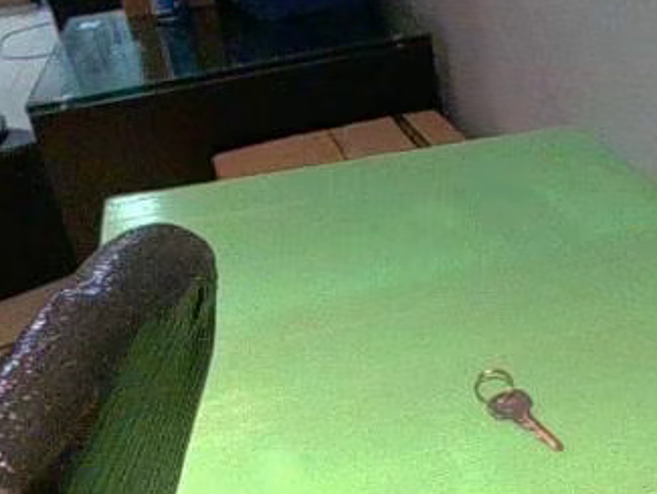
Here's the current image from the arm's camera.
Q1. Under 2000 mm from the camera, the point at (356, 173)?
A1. Yep

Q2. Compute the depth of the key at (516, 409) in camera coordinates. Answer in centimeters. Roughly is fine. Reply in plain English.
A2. The distance from the camera to the key at (516, 409) is 43 cm.

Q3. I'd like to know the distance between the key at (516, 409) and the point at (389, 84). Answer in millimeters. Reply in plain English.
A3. The key at (516, 409) and the point at (389, 84) are 697 mm apart.

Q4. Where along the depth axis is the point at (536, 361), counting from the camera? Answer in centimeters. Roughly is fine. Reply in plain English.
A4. The point at (536, 361) lies at roughly 47 cm from the camera.

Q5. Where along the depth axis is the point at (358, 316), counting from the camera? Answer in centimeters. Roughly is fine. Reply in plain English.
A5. The point at (358, 316) has a depth from the camera of 53 cm.

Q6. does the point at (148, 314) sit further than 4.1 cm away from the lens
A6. Yep

